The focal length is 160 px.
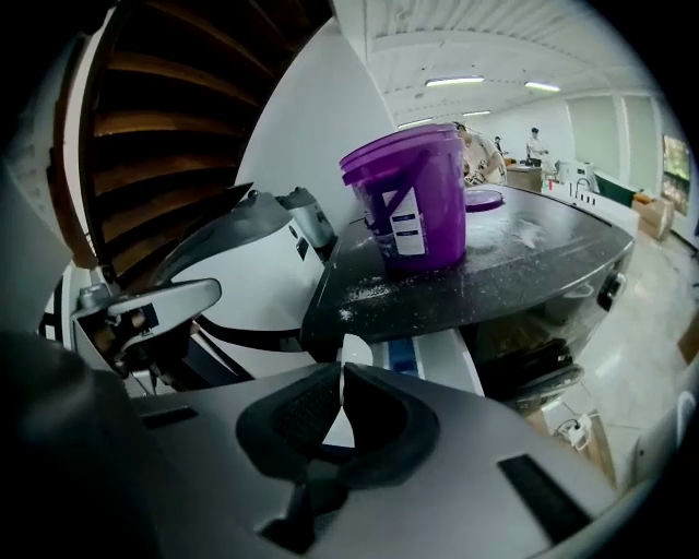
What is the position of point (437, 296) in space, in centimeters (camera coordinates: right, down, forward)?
(9.9, 1.5, 16.5)

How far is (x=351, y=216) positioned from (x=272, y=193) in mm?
754

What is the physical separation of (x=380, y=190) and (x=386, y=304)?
12.8cm

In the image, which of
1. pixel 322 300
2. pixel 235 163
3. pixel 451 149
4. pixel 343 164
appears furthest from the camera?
pixel 235 163

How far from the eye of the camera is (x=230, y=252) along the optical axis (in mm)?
324

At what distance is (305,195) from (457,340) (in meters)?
1.145

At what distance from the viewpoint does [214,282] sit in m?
0.140

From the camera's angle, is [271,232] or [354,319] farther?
[271,232]

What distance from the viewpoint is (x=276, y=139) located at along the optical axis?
1.051m

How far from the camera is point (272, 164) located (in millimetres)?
1173

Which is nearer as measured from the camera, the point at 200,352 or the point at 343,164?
the point at 343,164

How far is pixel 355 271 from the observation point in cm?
28.2

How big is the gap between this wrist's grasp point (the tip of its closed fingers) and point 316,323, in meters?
0.106

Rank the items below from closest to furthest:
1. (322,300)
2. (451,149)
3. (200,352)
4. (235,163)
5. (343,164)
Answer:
(451,149) → (343,164) → (322,300) → (200,352) → (235,163)

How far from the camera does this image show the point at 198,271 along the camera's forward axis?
301 millimetres

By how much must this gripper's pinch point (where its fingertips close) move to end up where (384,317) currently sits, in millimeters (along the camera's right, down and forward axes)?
(49, -16, 66)

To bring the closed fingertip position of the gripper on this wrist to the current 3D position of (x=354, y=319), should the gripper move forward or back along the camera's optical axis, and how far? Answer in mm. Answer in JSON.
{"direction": "forward", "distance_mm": 82}

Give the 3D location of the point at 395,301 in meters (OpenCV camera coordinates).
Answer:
(0.058, 0.022, 0.185)

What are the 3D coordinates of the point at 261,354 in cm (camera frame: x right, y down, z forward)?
(-24.1, 20.7, 42.4)

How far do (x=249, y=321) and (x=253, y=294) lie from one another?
0.079m

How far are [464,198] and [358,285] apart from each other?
18.6cm

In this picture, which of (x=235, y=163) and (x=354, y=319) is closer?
(x=354, y=319)

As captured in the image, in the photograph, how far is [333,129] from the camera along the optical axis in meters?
1.031

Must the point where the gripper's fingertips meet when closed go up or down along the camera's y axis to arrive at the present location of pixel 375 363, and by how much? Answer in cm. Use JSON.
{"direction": "down", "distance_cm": 4.5}

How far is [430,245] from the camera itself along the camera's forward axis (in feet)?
0.604

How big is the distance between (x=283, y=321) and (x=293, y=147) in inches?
55.86

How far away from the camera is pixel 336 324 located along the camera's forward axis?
0.192m
